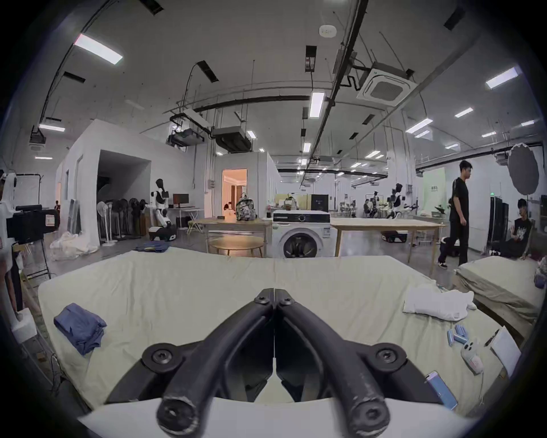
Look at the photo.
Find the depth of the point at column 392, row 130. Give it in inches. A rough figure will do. 195 inches.
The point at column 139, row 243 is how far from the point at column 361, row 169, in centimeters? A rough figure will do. 965 centimeters.
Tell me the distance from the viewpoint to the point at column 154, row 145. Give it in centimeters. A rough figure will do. 406 centimeters.
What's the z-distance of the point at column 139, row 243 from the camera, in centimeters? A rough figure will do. 317 centimeters.
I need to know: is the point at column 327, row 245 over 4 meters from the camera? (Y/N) N.
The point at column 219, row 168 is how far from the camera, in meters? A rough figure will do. 6.67 meters.
